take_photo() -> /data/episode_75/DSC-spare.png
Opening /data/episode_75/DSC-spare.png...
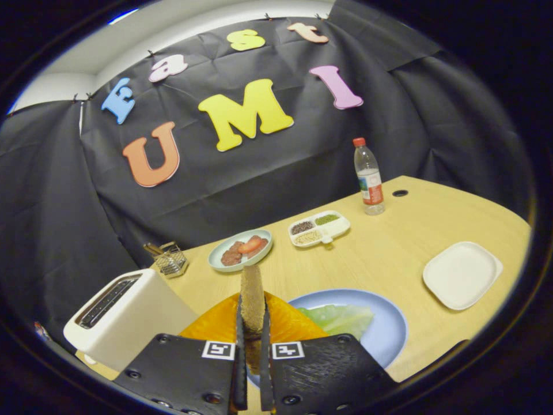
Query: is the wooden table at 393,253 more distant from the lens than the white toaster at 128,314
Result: yes
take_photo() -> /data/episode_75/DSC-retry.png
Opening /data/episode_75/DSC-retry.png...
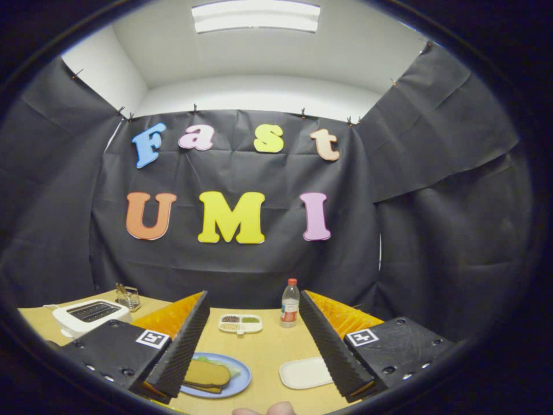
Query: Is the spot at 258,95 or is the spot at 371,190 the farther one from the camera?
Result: spot at 258,95
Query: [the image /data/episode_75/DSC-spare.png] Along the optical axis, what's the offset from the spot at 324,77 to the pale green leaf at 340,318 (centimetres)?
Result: -46.5
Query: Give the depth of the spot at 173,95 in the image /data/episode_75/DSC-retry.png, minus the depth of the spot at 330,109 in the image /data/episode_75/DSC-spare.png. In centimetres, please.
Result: 52.7
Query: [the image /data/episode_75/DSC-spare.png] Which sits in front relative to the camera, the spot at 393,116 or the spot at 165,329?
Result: spot at 165,329
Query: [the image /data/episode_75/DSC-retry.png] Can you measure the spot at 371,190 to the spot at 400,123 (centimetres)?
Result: 53.6
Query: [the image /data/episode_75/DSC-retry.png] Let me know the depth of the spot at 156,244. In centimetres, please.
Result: 82.9
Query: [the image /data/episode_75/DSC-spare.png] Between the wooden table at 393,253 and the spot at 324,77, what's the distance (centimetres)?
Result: 89.0
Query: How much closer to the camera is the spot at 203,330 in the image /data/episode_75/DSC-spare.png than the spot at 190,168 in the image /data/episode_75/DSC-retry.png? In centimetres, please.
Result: 92.1
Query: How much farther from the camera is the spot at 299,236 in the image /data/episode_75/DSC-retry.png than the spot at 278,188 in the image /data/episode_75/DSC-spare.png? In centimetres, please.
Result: 20.2
